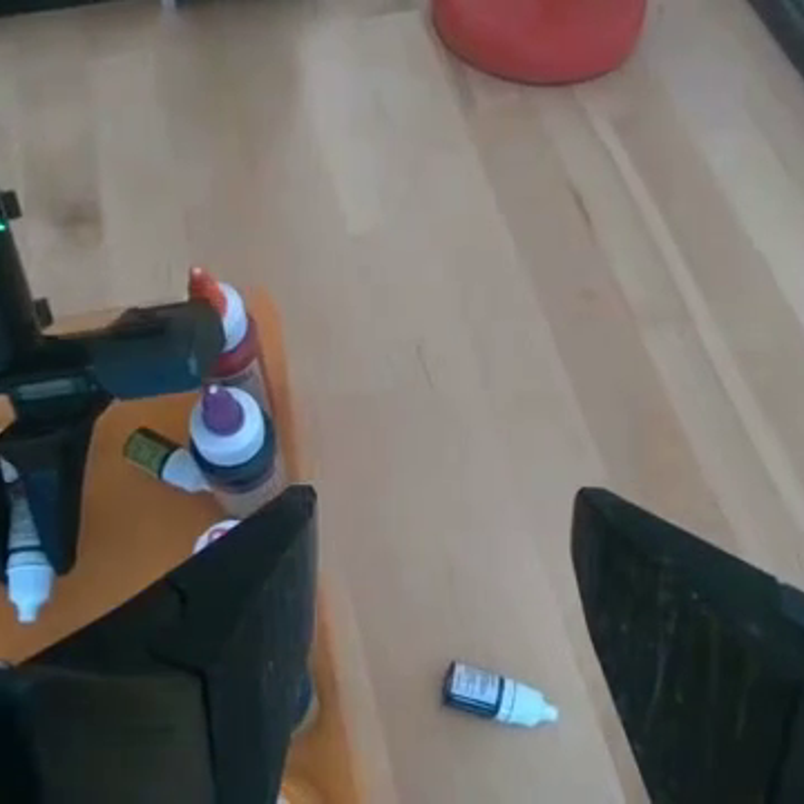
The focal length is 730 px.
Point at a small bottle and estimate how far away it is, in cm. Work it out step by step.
Pixel: (483, 693)
Edge pixels: (446, 682), (557, 716)
Span in the image = sqrt((557 - 446)**2 + (716 - 682)**2) = 116 px
Actual span ~ 5.0 cm
Distance = focal length * actual span / span in the image = 730 * 5.0 / 116 = 31.5 cm
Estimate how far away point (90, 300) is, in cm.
40.6
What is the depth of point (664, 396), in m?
0.39
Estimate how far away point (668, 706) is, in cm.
7.8
